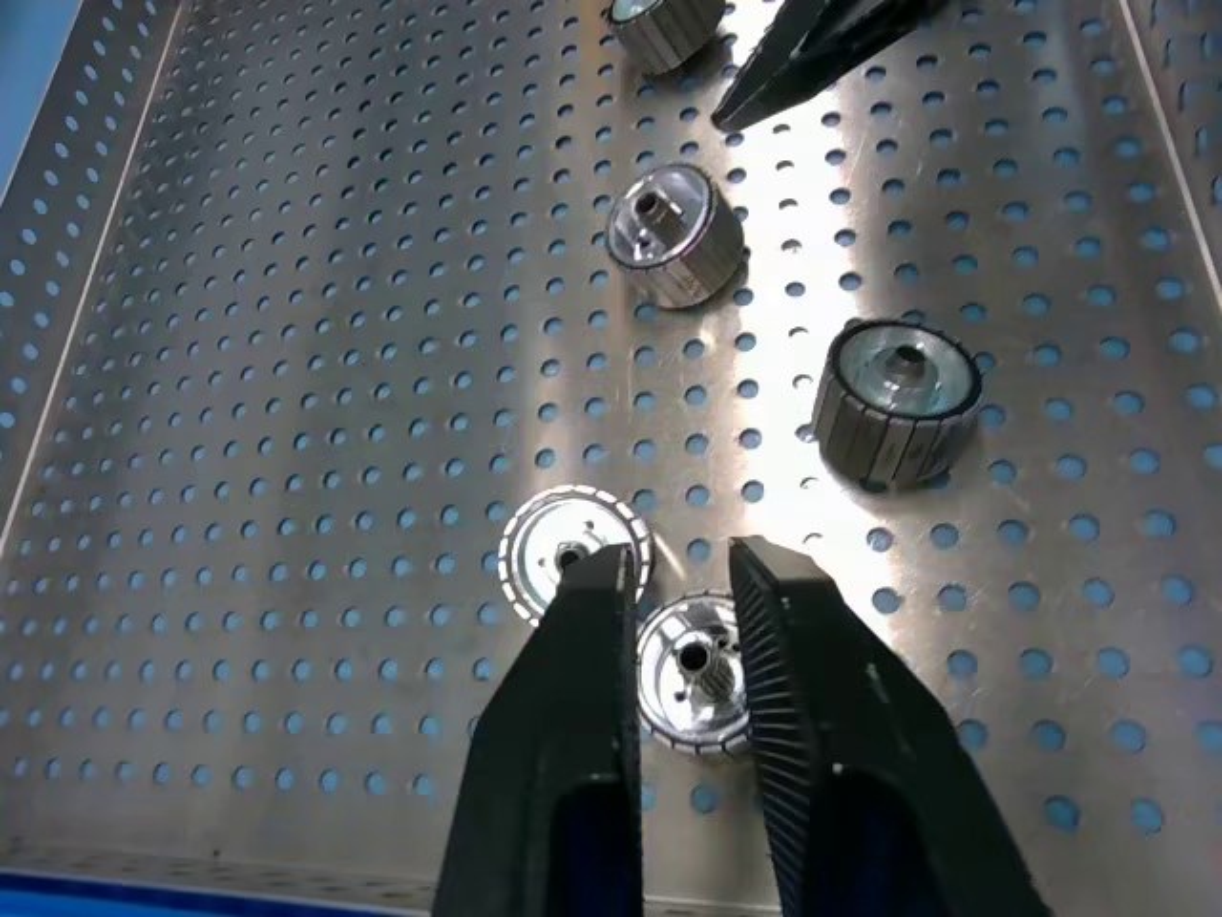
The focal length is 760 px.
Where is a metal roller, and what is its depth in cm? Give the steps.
Location: (898, 405)
Endpoints: (877, 483), (916, 328)
Apparent size = √((916 - 877)² + (483 - 328)²) = 160 px
Actual size ≈ 4.0 cm
Depth = focal length · actual size / apparent size = 760 · 4.0 / 160 = 19.0 cm
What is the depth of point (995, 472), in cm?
18.7
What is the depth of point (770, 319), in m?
0.22
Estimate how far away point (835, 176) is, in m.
0.23
